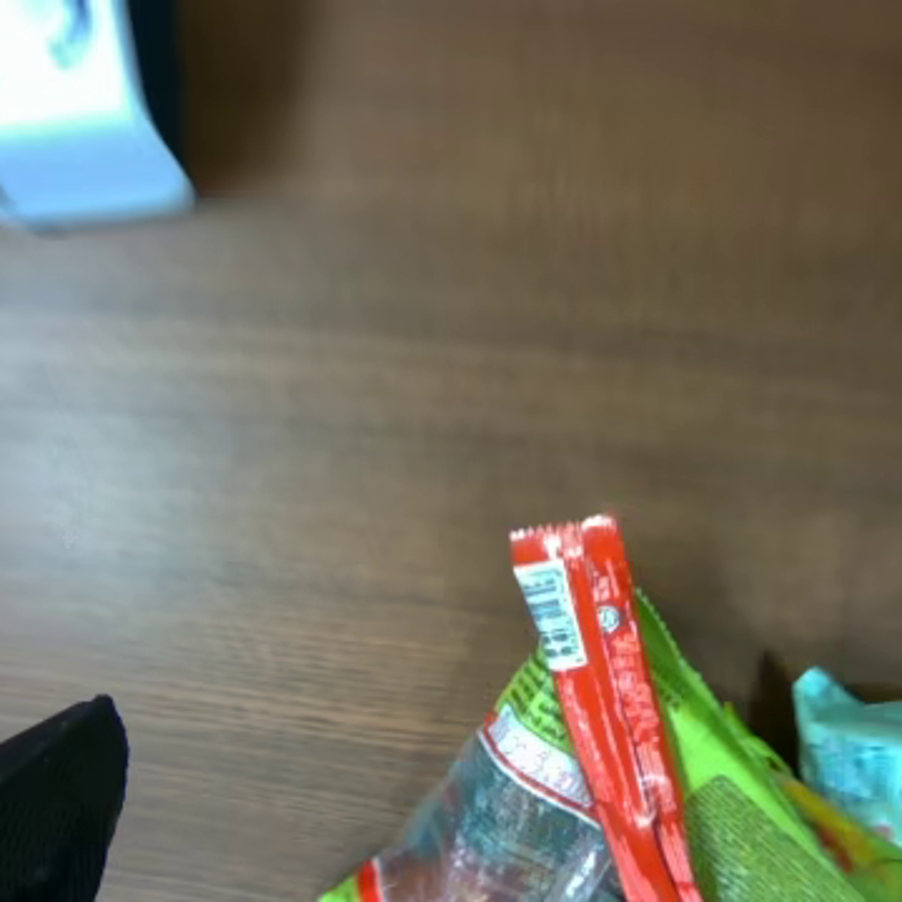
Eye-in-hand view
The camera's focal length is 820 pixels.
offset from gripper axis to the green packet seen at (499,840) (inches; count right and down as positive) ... [-0.2, 5.8]
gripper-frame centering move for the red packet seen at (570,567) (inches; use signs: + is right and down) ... [0.6, 2.5]
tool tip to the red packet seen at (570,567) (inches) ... 6.0
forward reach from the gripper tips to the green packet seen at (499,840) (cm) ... 11.0
